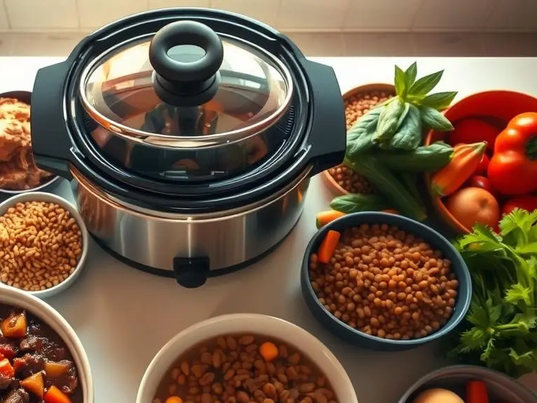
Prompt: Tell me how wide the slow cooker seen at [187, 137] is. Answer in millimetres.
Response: 341 millimetres wide.

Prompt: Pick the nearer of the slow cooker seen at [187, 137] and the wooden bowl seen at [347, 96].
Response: The slow cooker sits closer.

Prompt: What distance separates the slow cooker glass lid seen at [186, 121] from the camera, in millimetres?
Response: Approximately 1009 millimetres.

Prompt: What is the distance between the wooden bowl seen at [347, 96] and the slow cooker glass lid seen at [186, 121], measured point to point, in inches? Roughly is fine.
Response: Looks like 13 inches.

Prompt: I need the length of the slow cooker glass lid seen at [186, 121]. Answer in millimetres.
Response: That's around 227 millimetres.

